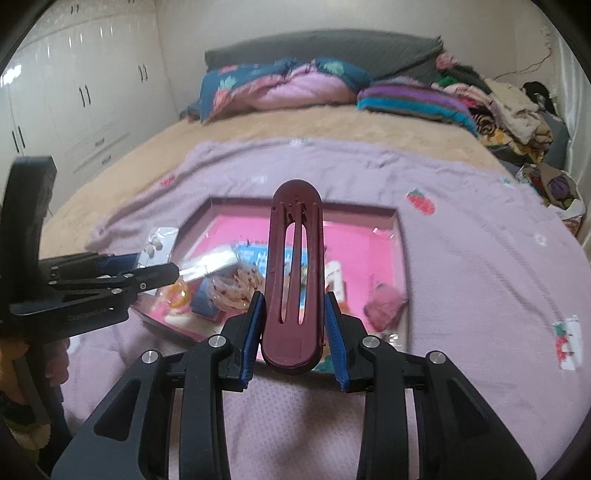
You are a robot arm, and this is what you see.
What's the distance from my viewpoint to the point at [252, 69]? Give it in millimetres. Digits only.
1030
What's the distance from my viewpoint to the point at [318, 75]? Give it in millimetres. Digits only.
979
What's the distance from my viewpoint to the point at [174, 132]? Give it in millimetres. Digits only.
1154
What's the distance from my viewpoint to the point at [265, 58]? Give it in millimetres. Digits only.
1508
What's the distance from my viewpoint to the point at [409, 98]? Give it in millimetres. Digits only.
794
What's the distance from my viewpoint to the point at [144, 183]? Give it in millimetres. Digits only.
596
